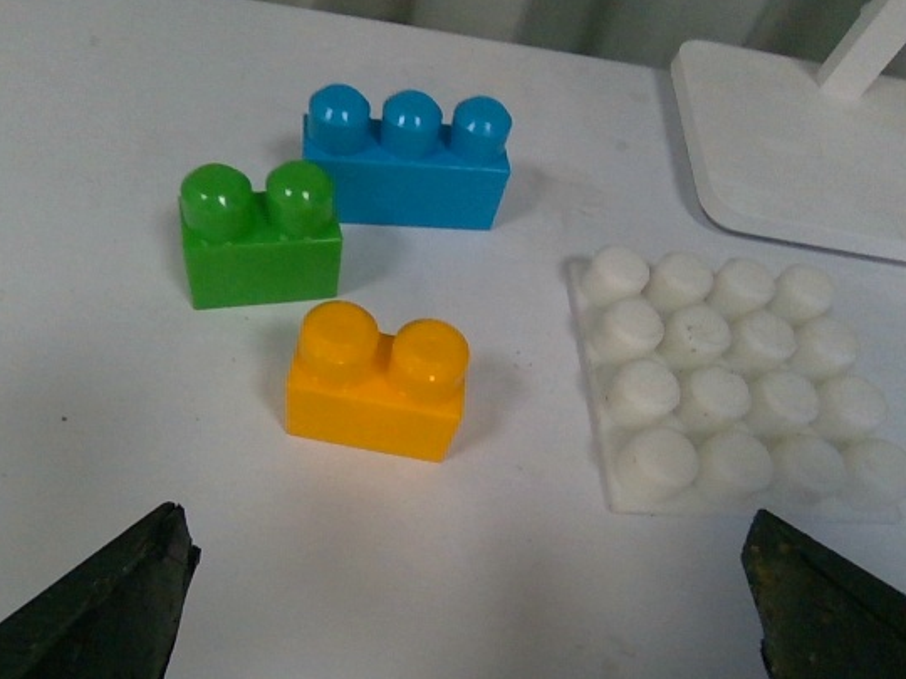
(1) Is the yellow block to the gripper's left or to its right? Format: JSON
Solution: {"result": "left"}
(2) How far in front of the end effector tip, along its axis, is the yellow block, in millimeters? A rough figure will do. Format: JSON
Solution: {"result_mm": 130}
